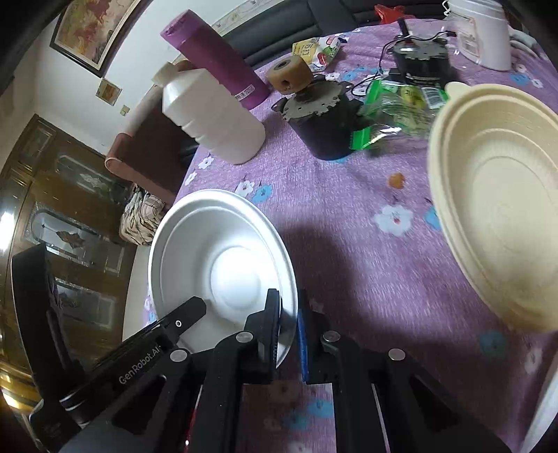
Query: Any idea how far point (x=243, y=238) is from point (x=165, y=300), in centimeters? Answer in a sentence.
Result: Between point (x=243, y=238) and point (x=165, y=300), the distance is 8.8 cm.
Query: Depth of point (x=216, y=143) from the viewer, in centimeters? Answer in a sentence.
Result: Point (x=216, y=143) appears at a camera distance of 22.3 cm.
Query: How far does point (x=411, y=286) lie from the point of view of this shot, in centimeters? Answer in a sentence.
Result: The z-distance from the camera to point (x=411, y=286) is 11.5 cm.
Query: what depth is point (x=196, y=282) at
[centimeters] Answer in a sentence.
Result: The z-distance from the camera to point (x=196, y=282) is 17.2 cm.
Query: Which is farther from the spot the photo was taken from, point (x=311, y=375) or point (x=378, y=103)? Answer in a sentence.
Result: Of the two, point (x=311, y=375) and point (x=378, y=103), the farther is point (x=378, y=103).
